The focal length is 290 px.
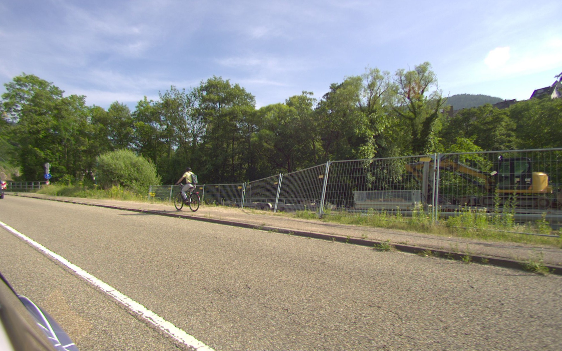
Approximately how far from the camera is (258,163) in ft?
110

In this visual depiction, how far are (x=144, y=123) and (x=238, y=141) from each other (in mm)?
14459

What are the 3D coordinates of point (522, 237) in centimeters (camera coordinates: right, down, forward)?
(499, 124, 591)

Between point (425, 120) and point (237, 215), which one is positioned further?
point (425, 120)

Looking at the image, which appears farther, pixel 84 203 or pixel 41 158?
pixel 41 158

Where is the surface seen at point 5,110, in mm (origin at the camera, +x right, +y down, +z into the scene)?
(-39676, -9153, 42697)

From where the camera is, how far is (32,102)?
39.3 m

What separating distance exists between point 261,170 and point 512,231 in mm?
29281

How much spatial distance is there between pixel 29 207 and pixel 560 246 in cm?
2229

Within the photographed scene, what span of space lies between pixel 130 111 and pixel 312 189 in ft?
98.7

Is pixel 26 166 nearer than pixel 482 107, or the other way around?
pixel 26 166

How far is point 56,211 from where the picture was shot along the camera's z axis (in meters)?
14.1

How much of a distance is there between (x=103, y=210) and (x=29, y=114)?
122ft

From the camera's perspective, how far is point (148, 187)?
2525cm

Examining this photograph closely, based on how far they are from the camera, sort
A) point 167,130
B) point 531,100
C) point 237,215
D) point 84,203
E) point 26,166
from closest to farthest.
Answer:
point 237,215 < point 84,203 < point 167,130 < point 26,166 < point 531,100

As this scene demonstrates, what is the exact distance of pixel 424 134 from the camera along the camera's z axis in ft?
81.0

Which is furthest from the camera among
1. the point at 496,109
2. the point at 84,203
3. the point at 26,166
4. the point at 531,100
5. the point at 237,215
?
the point at 531,100

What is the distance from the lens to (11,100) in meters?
44.0

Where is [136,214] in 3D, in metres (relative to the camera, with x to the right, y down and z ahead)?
(-5.92, 1.64, 12.32)

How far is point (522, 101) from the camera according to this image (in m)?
58.8

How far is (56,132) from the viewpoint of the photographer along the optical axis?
36.8 meters

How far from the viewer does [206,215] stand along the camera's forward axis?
10.5 meters

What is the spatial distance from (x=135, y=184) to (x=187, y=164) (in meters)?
7.07
